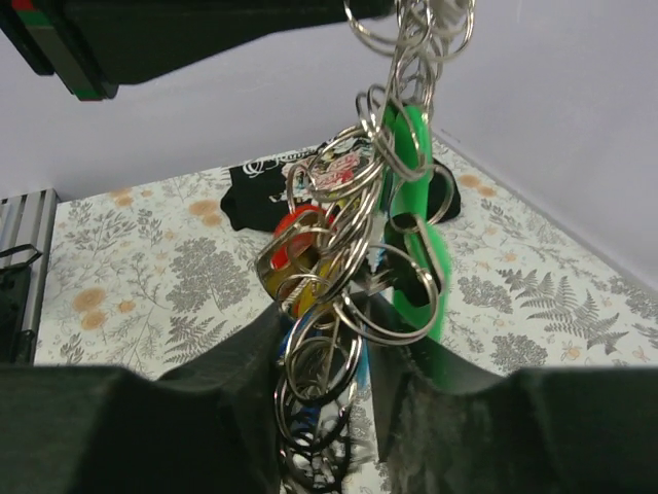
Operator: Camera distance of the surface at <143, 160>? Roughly is fine. Tell me briefly.
Robot: About 74 cm from the camera.
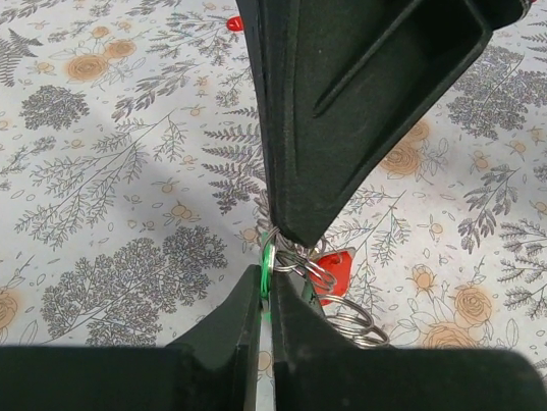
Operator: Camera distance of the surface at <40, 230>? Roughly is fine. Tell me briefly.
Robot: About 30 cm from the camera.
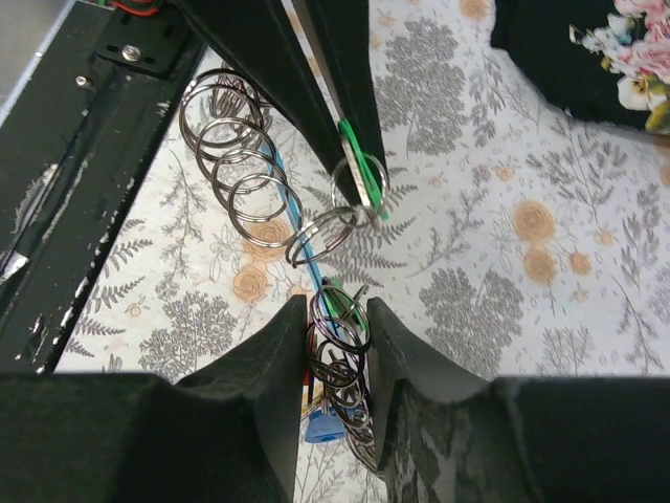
Operator: Camera distance of the surface at <58, 146>? Roughly is fine. Tell me briefly.
Robot: About 34 cm from the camera.
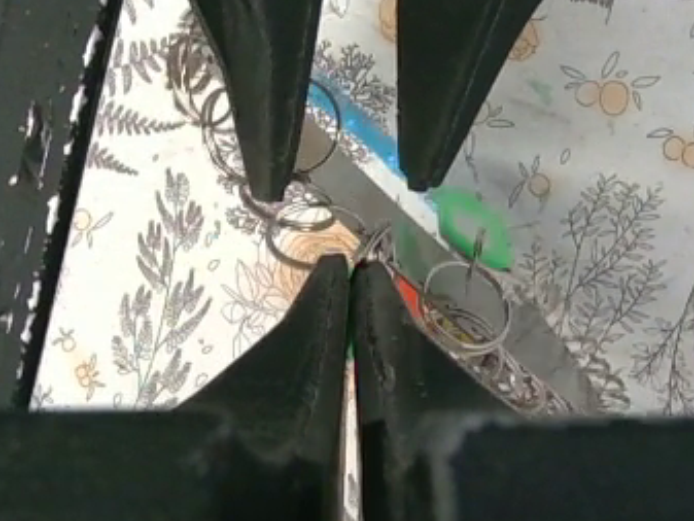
Operator: Camera distance of the surface at <114, 62>? Roughly is fine. Tell me briefly.
Robot: About 32 cm from the camera.
